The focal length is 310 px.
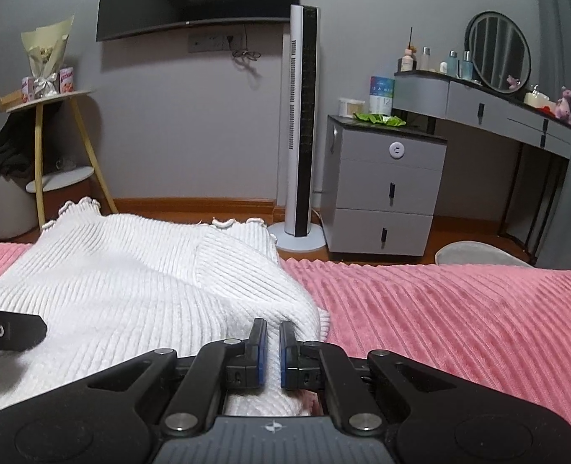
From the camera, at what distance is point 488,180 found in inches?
56.73

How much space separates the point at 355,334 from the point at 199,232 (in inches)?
4.66

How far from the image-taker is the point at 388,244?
46.23 inches

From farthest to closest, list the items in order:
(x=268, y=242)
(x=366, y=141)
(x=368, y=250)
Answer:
(x=368, y=250)
(x=366, y=141)
(x=268, y=242)

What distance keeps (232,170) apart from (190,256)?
4.627ft

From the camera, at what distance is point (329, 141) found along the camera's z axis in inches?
47.88

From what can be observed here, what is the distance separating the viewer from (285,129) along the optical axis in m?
1.413

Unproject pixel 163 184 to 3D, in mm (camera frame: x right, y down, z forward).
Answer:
(-642, -258, 1555)

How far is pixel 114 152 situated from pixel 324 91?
1107 mm

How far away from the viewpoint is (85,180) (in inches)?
55.05

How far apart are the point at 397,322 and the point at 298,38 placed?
113.8cm

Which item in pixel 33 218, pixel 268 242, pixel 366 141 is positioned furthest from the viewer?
pixel 33 218

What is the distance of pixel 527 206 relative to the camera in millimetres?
1362

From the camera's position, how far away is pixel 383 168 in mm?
1041

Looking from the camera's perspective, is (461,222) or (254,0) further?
(461,222)

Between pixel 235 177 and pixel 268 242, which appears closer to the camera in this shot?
pixel 268 242

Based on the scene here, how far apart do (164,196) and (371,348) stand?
1.602 meters

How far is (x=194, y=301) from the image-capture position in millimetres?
137

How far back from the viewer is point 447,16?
1069 millimetres

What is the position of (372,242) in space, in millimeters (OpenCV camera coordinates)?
(334, 35, 1170)

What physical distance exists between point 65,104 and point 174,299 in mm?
1775

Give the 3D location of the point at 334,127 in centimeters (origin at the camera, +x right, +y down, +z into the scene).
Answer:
(18.8, -39.9, 114.0)
